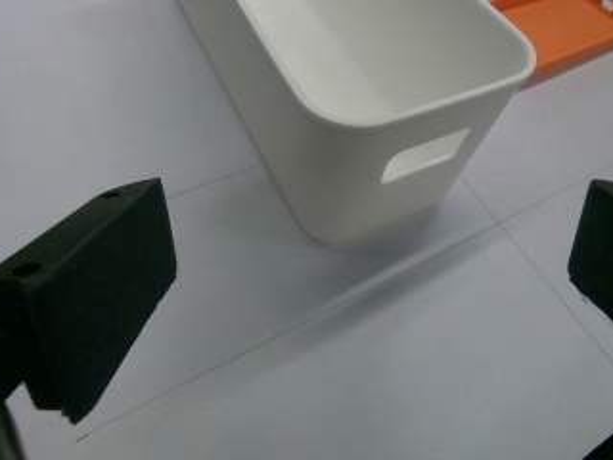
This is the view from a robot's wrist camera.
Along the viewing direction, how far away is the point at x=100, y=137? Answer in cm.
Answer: approximately 24.4 centimetres
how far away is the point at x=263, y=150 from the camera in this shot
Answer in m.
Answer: approximately 0.229 metres
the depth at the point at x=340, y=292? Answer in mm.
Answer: approximately 201 millimetres
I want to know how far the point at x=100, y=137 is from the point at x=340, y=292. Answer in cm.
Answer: approximately 16.1 centimetres
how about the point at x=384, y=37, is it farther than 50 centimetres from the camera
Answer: nope
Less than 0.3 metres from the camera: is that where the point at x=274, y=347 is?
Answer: yep
